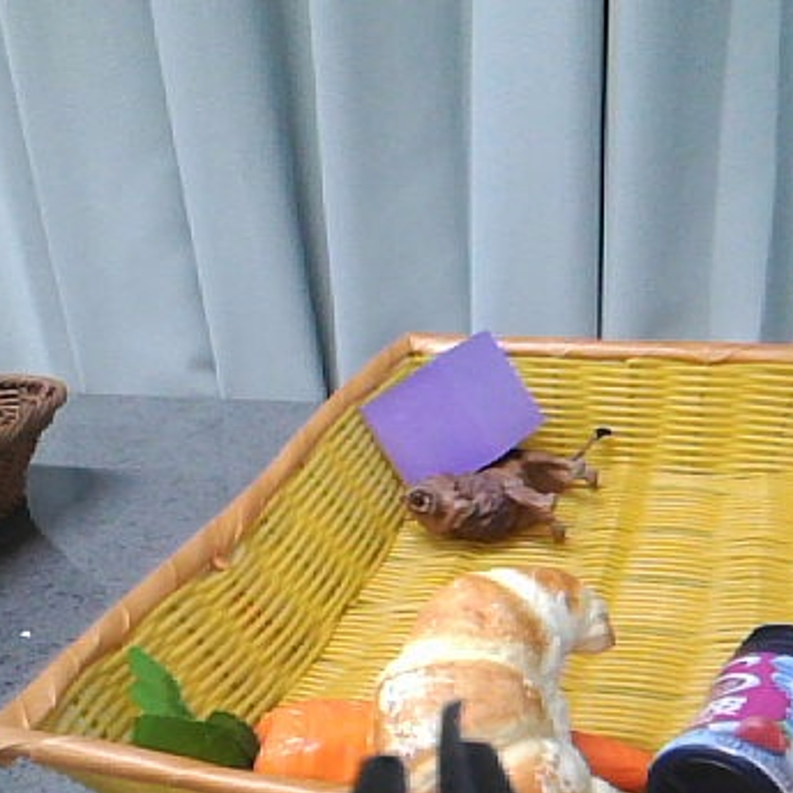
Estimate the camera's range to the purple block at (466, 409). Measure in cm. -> 57 centimeters
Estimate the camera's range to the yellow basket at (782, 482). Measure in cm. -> 59 centimeters
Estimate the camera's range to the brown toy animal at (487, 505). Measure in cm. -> 54 centimeters
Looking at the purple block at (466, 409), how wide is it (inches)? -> 3 inches
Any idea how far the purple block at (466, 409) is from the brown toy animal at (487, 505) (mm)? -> 55 millimeters
